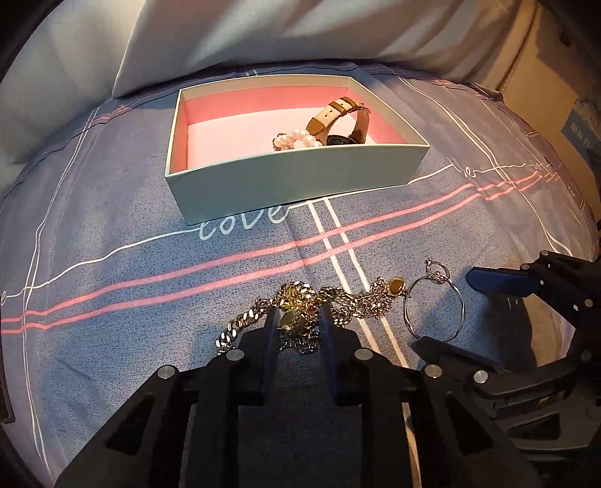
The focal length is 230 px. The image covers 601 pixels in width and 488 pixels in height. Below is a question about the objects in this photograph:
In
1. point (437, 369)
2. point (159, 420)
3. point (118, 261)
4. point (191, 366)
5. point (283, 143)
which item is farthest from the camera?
point (283, 143)

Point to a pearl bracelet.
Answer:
(295, 136)

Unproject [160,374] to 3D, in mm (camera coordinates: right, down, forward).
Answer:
(-49, 43, 63)

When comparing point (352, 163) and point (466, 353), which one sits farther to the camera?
point (352, 163)

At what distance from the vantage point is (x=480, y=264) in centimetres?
15.2

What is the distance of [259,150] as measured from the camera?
0.198 metres

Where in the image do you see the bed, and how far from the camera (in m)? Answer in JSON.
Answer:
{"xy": [113, 293], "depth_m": 0.118}

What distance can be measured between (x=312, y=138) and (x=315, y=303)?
12.0cm

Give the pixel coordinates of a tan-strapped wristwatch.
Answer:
[338, 120]

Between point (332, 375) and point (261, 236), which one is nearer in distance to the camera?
point (332, 375)

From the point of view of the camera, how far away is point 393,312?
137 millimetres

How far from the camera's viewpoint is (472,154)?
0.800 ft

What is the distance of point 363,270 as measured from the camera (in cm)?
15.2

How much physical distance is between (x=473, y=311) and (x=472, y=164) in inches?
8.62

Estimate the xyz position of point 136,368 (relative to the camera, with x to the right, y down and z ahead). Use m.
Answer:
(-0.096, 0.068, 0.098)

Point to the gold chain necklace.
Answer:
[312, 300]

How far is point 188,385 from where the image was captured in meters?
0.065

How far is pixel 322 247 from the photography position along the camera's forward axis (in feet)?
0.516

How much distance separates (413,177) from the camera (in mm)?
201

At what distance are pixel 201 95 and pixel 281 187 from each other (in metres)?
0.158

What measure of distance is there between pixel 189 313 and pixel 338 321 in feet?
0.290

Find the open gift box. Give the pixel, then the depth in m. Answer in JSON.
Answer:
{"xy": [301, 176], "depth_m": 0.151}
